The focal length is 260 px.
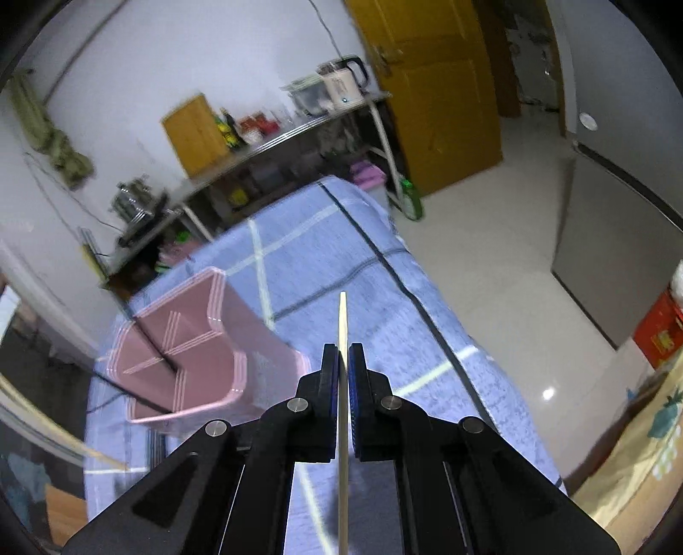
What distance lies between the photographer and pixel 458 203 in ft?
4.58

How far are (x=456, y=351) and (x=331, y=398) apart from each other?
16.6cm

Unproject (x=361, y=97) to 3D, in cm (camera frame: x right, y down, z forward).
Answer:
(10.3, -86.0, 96.3)

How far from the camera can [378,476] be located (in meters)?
0.17

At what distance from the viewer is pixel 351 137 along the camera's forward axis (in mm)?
1358

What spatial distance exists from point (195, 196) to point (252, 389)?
4.455 ft

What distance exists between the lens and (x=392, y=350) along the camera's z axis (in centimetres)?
24.0

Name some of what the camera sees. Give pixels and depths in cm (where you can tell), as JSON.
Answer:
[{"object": "pink holder", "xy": [188, 342]}, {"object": "blue checked cloth", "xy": [384, 308], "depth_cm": 27.1}]

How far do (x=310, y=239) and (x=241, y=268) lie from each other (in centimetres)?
13.5

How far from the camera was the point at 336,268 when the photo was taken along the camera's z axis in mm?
340

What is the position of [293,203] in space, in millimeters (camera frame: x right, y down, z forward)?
(-93, -169, 506)

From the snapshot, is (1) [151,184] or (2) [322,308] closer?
(2) [322,308]

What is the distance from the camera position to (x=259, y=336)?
20.1 cm

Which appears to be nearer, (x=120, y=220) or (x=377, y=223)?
(x=377, y=223)

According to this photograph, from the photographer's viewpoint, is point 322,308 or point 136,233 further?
point 136,233

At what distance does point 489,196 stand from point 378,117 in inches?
32.90

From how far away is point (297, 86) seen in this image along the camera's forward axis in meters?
1.02

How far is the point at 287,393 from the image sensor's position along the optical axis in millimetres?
207
